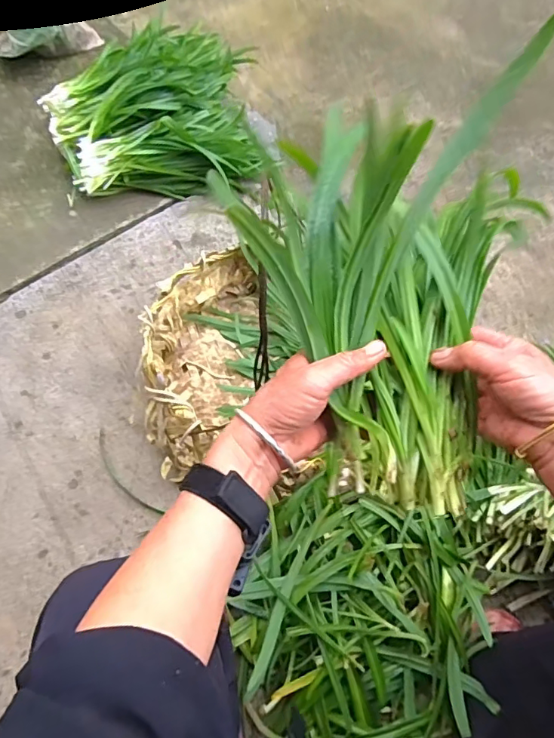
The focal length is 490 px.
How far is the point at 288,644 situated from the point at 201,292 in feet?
1.789

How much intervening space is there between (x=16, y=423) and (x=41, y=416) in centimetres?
4.0

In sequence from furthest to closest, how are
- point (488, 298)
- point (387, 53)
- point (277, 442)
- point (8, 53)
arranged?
point (387, 53) > point (8, 53) > point (488, 298) > point (277, 442)

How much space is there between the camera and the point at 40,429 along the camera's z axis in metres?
0.801

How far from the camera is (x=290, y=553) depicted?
655mm

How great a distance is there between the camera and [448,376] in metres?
0.378

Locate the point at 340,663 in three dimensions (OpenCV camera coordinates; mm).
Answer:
(75, 349, 582)

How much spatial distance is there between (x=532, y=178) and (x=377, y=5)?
2.417ft

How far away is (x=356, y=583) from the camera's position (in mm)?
615

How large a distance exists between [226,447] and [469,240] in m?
0.250

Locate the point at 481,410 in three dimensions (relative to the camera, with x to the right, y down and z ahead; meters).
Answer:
(0.160, 0.033, 0.385)

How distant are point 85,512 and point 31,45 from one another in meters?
1.076

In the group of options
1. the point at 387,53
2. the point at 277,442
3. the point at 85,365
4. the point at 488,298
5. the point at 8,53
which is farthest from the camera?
the point at 387,53

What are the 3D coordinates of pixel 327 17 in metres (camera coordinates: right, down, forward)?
(0.146, -1.006, 1.408)

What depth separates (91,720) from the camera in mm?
229

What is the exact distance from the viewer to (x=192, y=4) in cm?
143.6

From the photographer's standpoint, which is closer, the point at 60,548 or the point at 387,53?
the point at 60,548

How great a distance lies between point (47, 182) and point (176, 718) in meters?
1.077

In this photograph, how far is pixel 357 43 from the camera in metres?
1.365

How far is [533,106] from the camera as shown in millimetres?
1237

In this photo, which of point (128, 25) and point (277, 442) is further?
point (128, 25)

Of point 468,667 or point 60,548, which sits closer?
point 468,667

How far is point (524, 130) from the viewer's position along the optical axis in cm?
121.7
